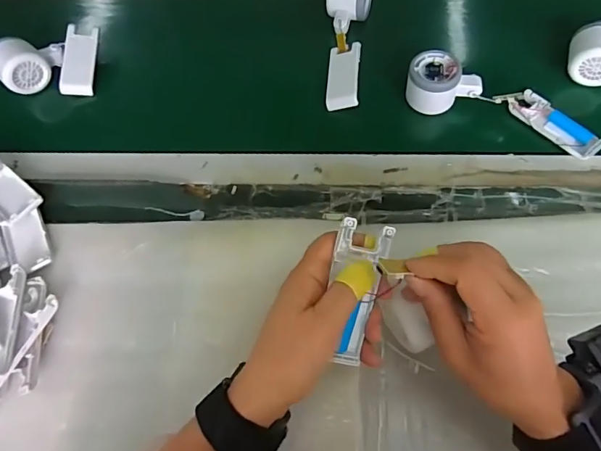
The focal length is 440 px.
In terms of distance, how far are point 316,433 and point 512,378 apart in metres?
0.178

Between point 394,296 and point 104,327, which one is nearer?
point 394,296

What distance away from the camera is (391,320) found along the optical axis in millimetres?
345

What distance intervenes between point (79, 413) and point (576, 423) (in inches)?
15.24

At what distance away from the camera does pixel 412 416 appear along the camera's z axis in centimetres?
38.7

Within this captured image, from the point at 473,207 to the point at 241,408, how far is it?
0.304 metres

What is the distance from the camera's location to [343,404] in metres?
0.390

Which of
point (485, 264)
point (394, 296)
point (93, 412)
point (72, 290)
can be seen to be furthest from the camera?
point (72, 290)

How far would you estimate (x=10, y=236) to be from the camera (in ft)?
1.569

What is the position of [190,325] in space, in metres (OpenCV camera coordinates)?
(-0.100, 0.089, 0.425)

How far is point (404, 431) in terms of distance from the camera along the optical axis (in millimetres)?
383

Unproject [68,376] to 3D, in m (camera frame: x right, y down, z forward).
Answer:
(-0.209, 0.133, 0.430)

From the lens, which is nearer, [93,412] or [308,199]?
[93,412]

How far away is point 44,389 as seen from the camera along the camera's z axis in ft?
1.402

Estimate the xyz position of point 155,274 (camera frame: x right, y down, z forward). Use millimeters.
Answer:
(-141, 45, 453)

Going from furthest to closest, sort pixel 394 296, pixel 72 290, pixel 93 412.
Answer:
pixel 72 290
pixel 93 412
pixel 394 296

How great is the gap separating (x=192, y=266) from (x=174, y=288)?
0.087 ft

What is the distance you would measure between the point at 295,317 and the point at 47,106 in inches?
20.83

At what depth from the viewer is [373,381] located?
0.399m

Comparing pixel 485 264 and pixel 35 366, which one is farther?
pixel 35 366

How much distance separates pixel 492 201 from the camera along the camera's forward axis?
45.5 cm

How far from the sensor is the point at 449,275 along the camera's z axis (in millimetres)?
274

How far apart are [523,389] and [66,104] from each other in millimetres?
648
